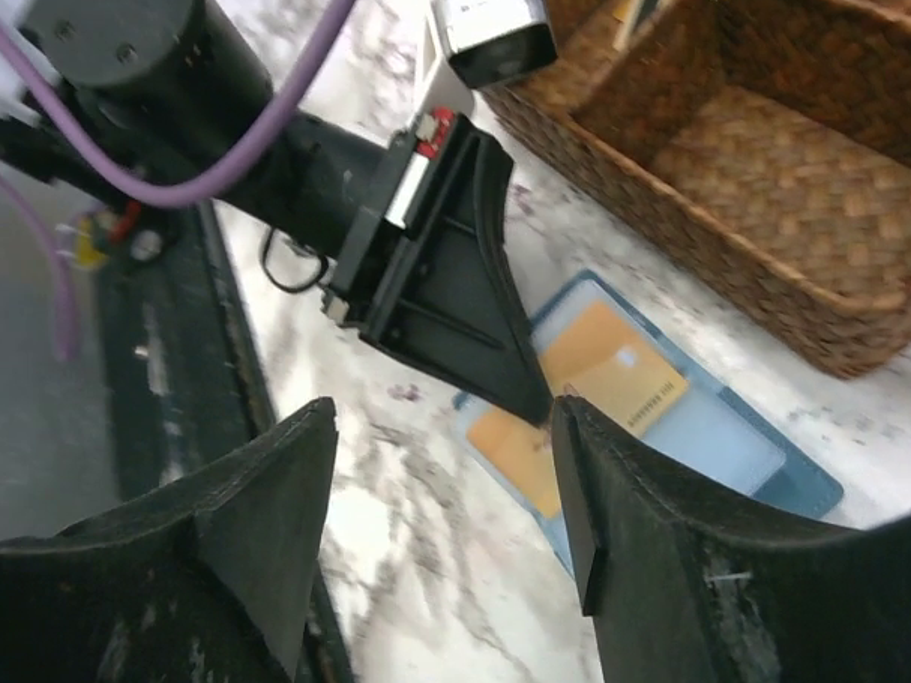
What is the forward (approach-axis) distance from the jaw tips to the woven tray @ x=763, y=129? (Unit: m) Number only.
0.187
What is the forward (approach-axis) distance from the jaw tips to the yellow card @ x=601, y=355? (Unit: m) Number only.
0.075
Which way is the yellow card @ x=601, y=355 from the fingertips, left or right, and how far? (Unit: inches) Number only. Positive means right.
2.4
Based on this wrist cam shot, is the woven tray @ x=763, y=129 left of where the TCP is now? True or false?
False
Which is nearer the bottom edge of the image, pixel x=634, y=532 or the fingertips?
Pixel x=634, y=532
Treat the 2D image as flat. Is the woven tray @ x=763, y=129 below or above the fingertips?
Above
